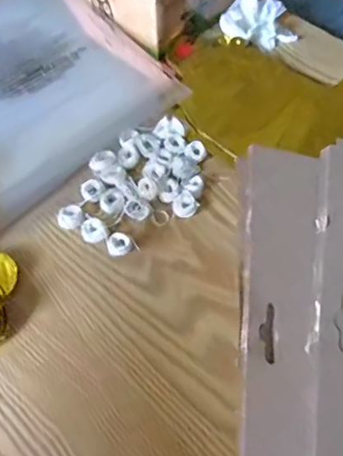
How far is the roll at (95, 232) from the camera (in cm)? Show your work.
Endpoints: (80, 231), (107, 231)
Actual span ~ 2.3 cm
Span in pixels = 107 - 80 = 27 px
Focal length ~ 470 px
Depth = focal length * actual span / span in pixels = 470 * 2.3 / 27 = 40.0 cm
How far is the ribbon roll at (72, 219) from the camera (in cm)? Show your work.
Endpoints: (56, 217), (85, 217)
Actual span ~ 2.4 cm
Span in pixels = 85 - 56 = 29 px
Depth = focal length * actual span / span in pixels = 470 * 2.4 / 29 = 38.9 cm
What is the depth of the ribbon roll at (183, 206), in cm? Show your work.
Endpoints: (175, 215), (194, 197)
Actual span ~ 2.3 cm
Span in pixels = sqrt((194 - 175)**2 + (215 - 197)**2) = 26 px
Depth = focal length * actual span / span in pixels = 470 * 2.3 / 26 = 41.6 cm
